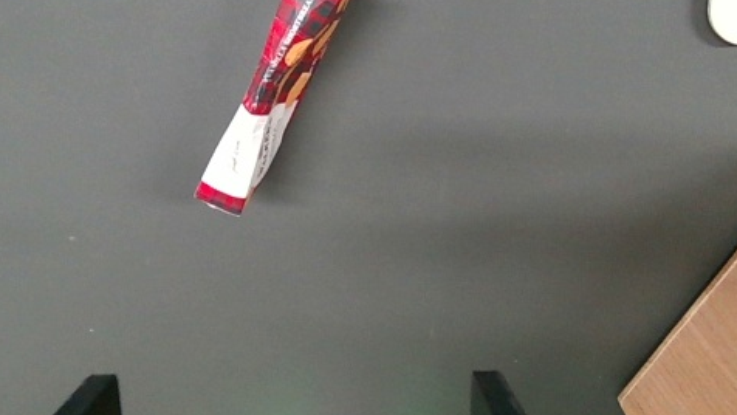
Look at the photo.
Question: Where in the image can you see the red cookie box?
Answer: x=276, y=87

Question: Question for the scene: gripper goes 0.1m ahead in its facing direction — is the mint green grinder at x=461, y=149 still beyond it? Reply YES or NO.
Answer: not in this picture

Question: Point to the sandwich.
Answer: no sandwich in this image

